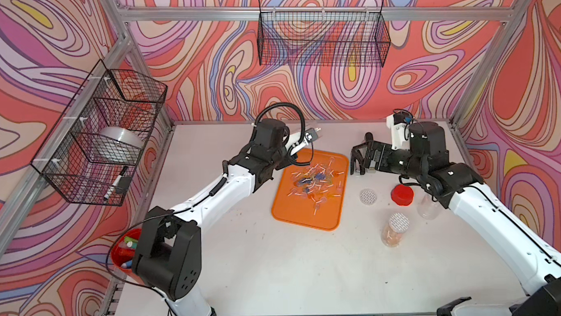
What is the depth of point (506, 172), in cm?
97.4
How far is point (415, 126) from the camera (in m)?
0.62
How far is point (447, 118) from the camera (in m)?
1.27
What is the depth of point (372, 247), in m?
0.90
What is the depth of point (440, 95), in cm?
118.6
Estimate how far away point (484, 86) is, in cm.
108.7
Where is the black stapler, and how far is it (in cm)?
(355, 168), 105.8 cm
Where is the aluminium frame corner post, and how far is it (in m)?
(489, 57), 1.021 m
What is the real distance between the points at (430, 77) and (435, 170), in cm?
64.0
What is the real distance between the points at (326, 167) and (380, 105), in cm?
35.8
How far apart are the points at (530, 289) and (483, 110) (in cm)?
81.8
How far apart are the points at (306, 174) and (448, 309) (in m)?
0.56
